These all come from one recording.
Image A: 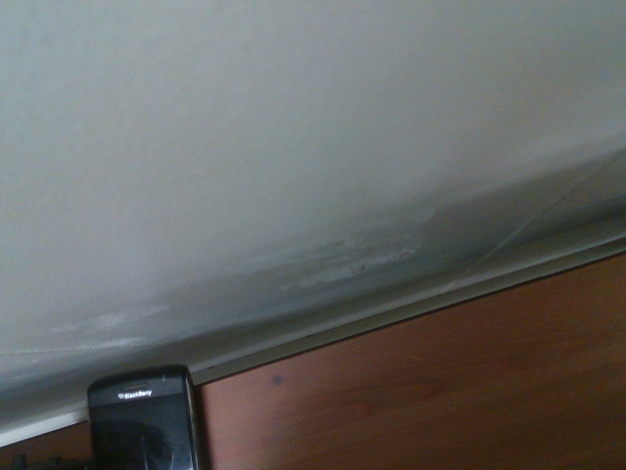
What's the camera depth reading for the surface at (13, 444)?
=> 33.3 centimeters.
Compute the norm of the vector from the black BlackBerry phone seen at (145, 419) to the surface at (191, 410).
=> 2.5 centimeters.
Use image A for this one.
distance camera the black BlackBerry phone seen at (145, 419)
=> 31.6 centimeters.
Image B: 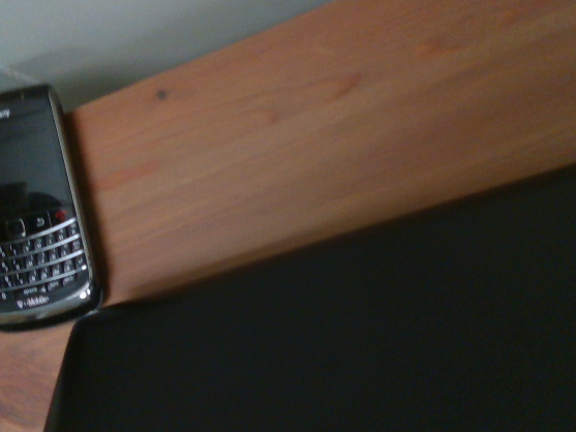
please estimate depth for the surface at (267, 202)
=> 28.3 centimeters.
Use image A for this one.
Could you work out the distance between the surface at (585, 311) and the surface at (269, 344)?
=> 17.1 centimeters.
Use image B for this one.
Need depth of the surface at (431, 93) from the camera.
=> 27.5 centimeters.
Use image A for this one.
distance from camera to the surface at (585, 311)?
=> 31.4 centimeters.
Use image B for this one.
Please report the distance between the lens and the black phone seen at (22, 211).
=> 28.1 centimeters.
